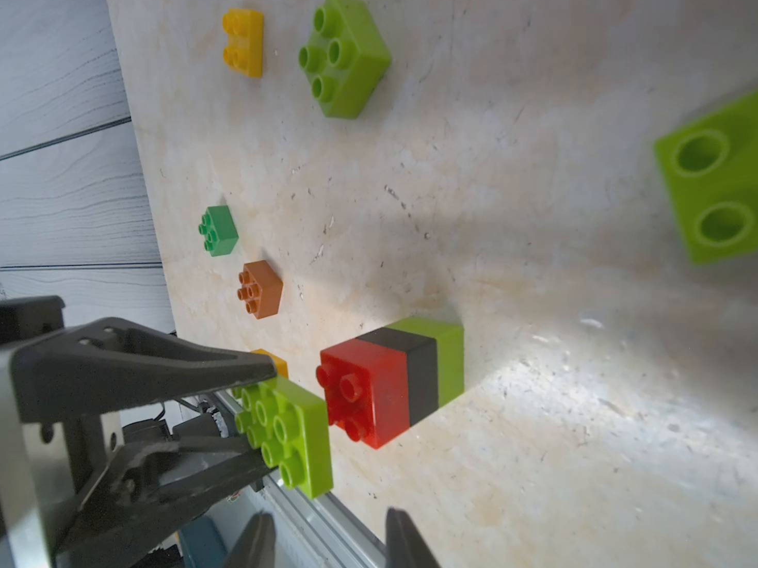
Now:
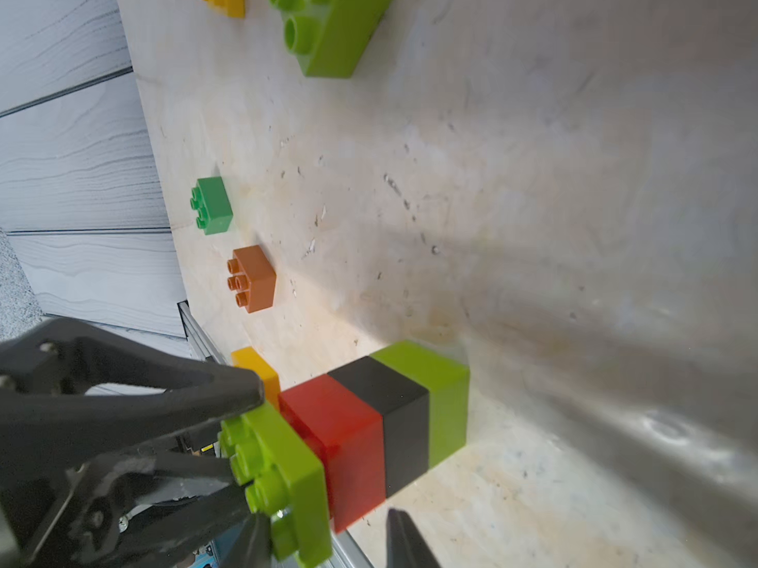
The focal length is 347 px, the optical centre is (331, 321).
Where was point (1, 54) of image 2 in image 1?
[5, 105]
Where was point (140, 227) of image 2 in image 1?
[129, 262]
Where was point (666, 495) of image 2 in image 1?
[596, 373]
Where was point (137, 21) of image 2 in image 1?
[144, 78]
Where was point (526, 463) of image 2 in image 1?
[505, 384]
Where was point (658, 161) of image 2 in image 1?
[562, 157]
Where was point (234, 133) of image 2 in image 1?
[245, 166]
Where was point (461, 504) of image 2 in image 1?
[458, 441]
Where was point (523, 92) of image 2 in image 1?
[481, 122]
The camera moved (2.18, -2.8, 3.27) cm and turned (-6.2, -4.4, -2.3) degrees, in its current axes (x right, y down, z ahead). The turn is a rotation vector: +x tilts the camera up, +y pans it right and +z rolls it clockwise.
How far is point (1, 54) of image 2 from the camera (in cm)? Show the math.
Match in image 1: (5, 105)
Lens distortion: small, but non-square pixels can throw off triangulation
Estimated depth: about 45.3 cm
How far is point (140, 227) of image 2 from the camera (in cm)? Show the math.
Match in image 1: (129, 262)
Lens distortion: small
With the camera's turn undone = (129, 262) rotated by (6.2, 4.4, 2.3) degrees = (162, 218)
Parallax in x = 162 - 140 = 22 px
Pixels from centre = 162 - 331 = -169 px
Depth = (focal length * move right - pixels from centre * move ahead) / parallax = (347 * 2.18 - (-169) * 3.27) / 22 = (756.46 - (-552.63)) / 22 = 1309.09 / 22 = 59.5 cm
